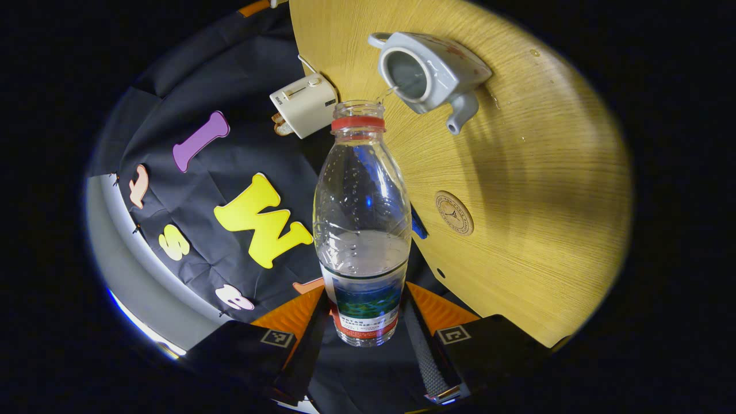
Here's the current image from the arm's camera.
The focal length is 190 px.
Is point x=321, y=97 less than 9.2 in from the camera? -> No
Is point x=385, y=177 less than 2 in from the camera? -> No
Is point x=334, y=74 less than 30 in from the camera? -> Yes
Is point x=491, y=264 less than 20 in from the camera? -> Yes
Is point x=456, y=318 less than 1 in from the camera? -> No
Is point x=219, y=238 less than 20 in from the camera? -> No
